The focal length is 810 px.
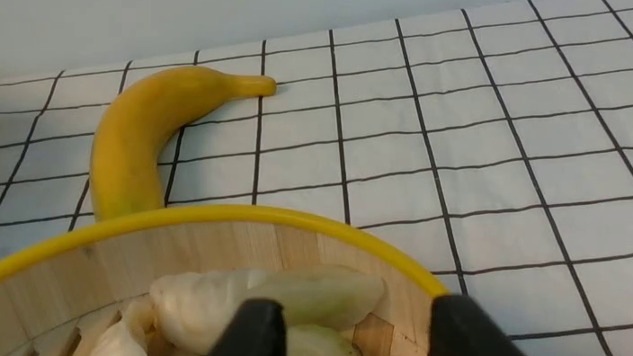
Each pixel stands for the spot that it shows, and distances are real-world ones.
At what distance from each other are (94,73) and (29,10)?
0.064m

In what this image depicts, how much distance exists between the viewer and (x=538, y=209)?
1.267ft

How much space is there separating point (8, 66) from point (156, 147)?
0.675 feet

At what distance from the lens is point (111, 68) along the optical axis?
57.3 centimetres

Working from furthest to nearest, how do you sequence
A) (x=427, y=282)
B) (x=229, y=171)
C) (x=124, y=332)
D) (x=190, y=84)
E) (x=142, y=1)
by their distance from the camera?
(x=142, y=1)
(x=190, y=84)
(x=229, y=171)
(x=124, y=332)
(x=427, y=282)

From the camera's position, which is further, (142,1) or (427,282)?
(142,1)

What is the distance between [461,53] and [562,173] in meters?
0.143

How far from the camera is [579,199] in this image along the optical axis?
38.8 cm

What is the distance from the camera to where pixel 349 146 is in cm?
45.3

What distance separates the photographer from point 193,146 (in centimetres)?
47.6

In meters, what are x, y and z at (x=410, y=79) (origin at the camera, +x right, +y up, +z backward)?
(0.059, 0.062, -0.505)

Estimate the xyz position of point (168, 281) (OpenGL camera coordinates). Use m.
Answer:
(-0.055, -0.039, -0.308)

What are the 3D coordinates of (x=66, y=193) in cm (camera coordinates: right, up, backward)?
(-13.8, -0.9, -45.5)

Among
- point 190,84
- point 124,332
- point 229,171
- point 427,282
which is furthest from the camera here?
point 190,84

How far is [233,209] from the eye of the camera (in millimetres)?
314

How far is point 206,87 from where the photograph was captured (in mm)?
494

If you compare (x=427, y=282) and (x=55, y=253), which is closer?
(x=427, y=282)

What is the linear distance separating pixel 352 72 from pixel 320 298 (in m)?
0.254

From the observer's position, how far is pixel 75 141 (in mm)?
499

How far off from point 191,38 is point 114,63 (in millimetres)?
57

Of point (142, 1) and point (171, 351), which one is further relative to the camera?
point (142, 1)

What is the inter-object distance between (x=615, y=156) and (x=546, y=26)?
0.509 ft

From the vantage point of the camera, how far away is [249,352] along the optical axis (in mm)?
98
